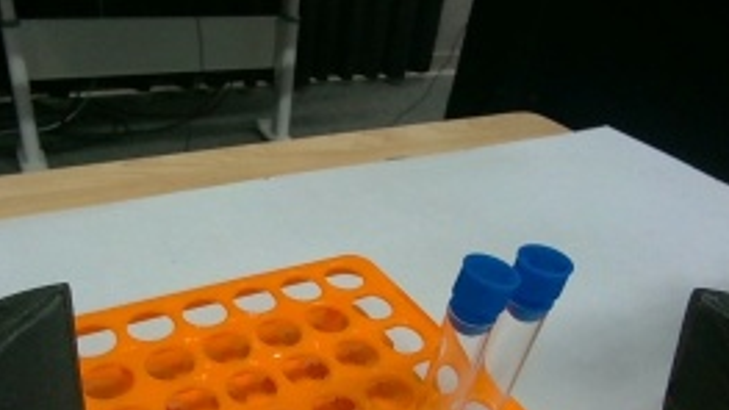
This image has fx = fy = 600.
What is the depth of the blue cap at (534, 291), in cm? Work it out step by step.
Actual size ≈ 2.3 cm
Opposite edges: (525, 321), (550, 247)
Size in pixels = √((550 - 525)² + (321 - 247)²) = 78 px
Distance = focal length · actual size / size in pixels = 600 · 2.3 / 78 = 17.7 cm
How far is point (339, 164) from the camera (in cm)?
52.7
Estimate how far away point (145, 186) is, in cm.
45.6
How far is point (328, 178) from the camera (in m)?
0.461
